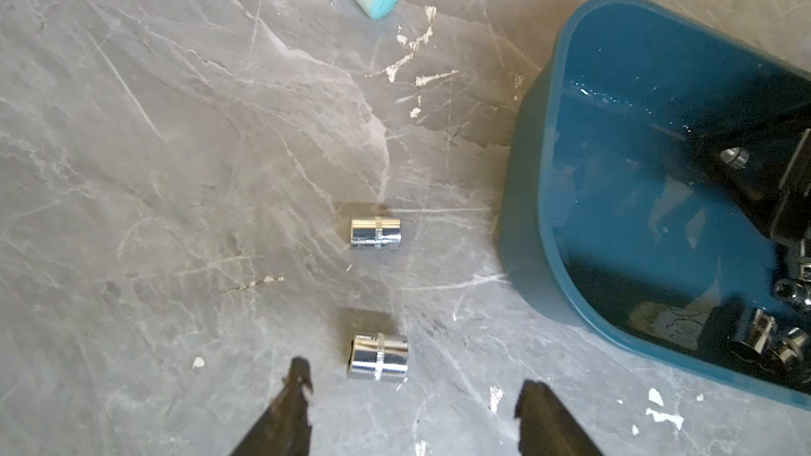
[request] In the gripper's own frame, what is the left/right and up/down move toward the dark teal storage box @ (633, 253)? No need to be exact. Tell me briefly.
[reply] Move 13 cm to the right and 5 cm down.
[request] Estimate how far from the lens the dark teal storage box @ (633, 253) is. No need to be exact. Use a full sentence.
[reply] The camera's distance to the dark teal storage box comes out to 23 cm.
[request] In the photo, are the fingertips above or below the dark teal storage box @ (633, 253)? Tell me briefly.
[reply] In the photo, the fingertips are below the dark teal storage box @ (633, 253).
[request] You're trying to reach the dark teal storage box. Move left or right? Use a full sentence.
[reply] The lateral correction needed for the dark teal storage box is to the right.
